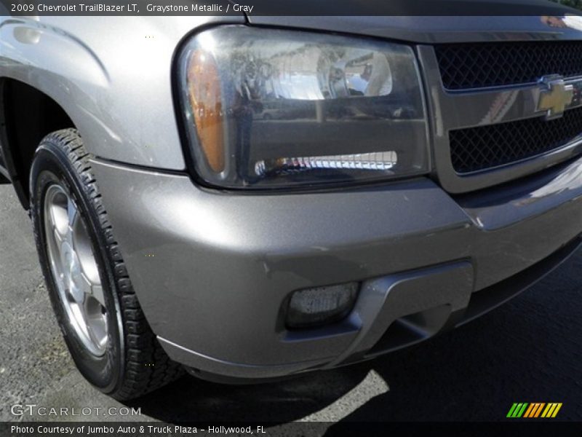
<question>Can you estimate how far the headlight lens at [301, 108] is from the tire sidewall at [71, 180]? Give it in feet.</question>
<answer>1.8ft or so.</answer>
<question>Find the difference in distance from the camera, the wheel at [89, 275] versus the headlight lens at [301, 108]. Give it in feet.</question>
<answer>The gap is 1.3ft.</answer>
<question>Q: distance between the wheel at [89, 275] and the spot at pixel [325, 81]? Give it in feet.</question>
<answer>Close to 2.6ft.</answer>
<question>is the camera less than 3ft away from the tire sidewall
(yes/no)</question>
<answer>No.</answer>
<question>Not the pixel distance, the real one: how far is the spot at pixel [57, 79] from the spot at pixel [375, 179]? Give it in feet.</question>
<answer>Roughly 2.3ft.</answer>
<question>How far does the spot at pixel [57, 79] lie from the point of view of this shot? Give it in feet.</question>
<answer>Roughly 5.9ft.</answer>
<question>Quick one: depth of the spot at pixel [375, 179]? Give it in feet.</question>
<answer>I'd say 5.6ft.</answer>
